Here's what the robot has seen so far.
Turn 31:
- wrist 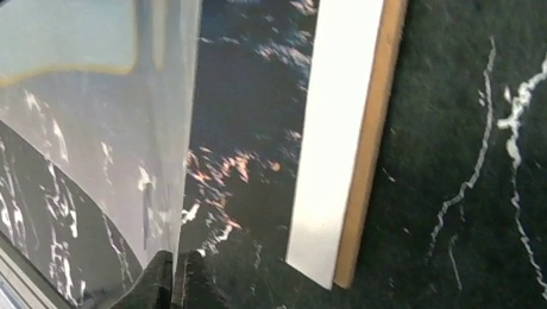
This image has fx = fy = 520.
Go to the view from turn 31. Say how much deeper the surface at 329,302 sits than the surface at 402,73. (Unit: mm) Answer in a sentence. From the viewpoint, the surface at 329,302 is farther than the surface at 402,73 by approximately 35mm.
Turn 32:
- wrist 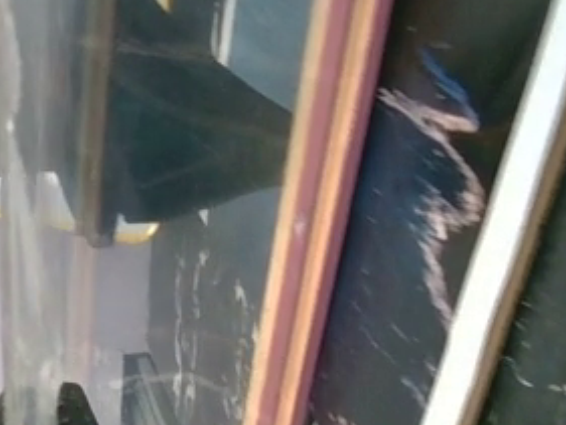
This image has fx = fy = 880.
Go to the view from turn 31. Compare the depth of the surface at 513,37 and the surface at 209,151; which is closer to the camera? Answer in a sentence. For the surface at 513,37 versus the surface at 209,151, closer to the camera is the surface at 513,37.
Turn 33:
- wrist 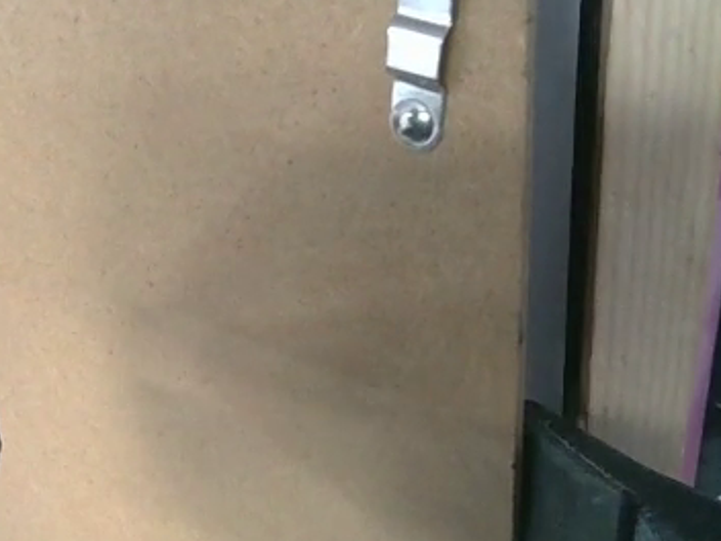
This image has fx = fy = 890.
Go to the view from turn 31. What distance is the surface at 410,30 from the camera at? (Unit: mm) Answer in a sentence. The scene depth at the surface at 410,30 is 120mm.
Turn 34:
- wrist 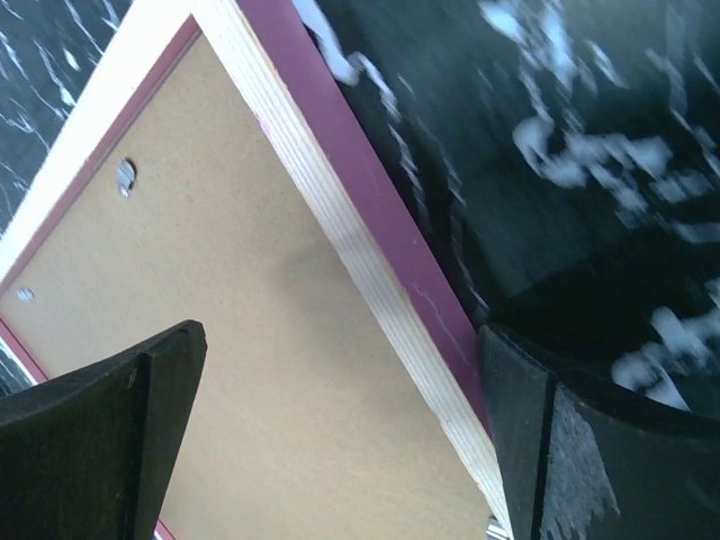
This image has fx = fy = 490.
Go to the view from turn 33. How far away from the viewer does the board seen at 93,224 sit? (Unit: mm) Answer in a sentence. The board seen at 93,224 appears at a camera distance of 198mm.
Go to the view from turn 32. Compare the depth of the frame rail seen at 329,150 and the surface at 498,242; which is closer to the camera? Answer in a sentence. In the comparison between the frame rail seen at 329,150 and the surface at 498,242, the closer to the camera is the surface at 498,242.
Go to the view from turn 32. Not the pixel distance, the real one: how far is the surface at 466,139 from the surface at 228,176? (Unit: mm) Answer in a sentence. Going straight from the surface at 466,139 to the surface at 228,176 covers 113mm.
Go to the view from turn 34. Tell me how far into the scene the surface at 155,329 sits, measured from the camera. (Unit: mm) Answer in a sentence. Looking through the camera, the surface at 155,329 is about 266mm away.
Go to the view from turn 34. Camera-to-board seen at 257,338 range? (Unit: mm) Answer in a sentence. From where the picture was taken, the board seen at 257,338 is about 213mm away.
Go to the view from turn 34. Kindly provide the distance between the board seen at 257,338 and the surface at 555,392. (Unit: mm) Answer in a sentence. From the board seen at 257,338 to the surface at 555,392 it is 147mm.
